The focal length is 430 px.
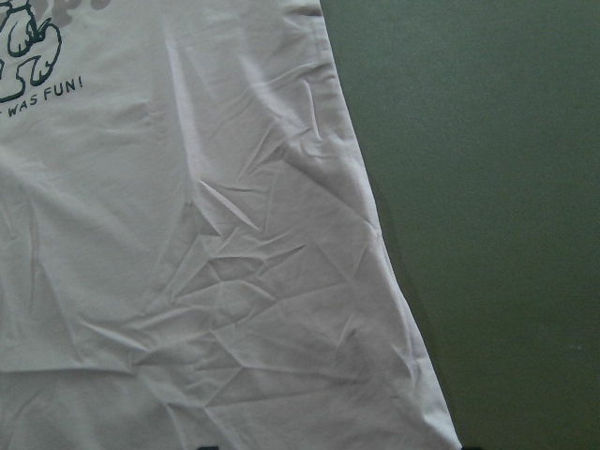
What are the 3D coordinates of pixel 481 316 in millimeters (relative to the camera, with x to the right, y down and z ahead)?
(92, 48, 222)

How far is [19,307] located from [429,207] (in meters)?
0.27

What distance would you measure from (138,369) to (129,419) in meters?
0.03

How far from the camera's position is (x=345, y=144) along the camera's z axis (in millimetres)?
263

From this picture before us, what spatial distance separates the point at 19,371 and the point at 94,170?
0.461 ft

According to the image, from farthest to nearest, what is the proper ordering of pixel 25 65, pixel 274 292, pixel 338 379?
pixel 25 65 > pixel 274 292 > pixel 338 379

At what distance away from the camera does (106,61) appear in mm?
327

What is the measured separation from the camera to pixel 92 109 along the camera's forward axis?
31.8 cm

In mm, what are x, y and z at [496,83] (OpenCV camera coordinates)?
(113, -81, 250)

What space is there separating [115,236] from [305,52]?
0.17m

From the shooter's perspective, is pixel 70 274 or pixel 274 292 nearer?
pixel 274 292

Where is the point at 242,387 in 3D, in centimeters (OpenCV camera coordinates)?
(-3.3, 9.2, 24.2)

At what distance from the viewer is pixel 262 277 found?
0.838 ft

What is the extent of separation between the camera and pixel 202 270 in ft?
0.87

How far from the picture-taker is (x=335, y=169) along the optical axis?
0.852ft

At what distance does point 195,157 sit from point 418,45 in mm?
159

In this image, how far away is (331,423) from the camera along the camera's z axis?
0.742ft

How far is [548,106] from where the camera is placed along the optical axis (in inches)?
9.45

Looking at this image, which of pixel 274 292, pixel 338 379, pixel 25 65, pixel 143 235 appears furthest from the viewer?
pixel 25 65

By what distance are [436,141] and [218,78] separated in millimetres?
152

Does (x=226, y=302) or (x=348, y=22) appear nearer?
(x=226, y=302)

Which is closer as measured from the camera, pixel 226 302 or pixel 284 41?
pixel 226 302

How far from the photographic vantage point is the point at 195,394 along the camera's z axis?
0.812ft
